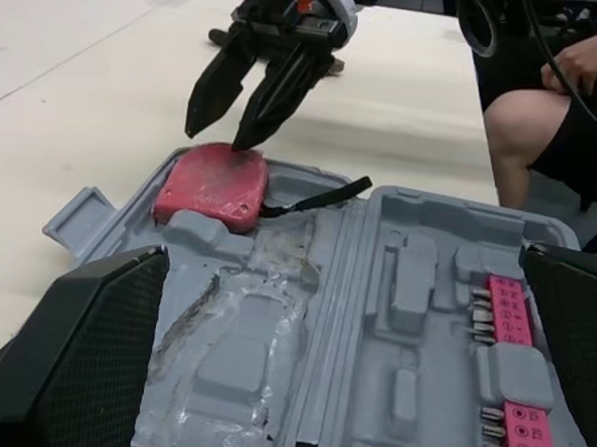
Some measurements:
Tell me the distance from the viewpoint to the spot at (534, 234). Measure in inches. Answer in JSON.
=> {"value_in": 12.0}
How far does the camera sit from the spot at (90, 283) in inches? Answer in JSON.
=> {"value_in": 2.9}
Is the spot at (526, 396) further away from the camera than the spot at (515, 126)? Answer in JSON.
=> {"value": false}
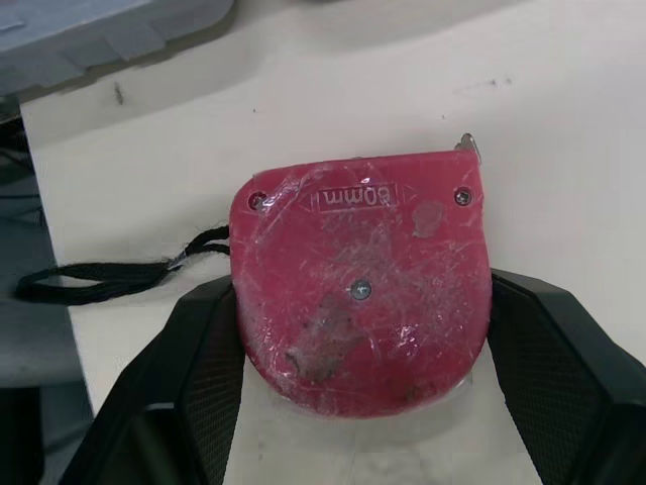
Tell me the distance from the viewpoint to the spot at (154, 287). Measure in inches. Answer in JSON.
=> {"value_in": 4.3}
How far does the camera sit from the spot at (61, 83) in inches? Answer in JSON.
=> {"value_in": 4.7}
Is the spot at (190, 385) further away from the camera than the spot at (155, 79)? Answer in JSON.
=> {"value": false}
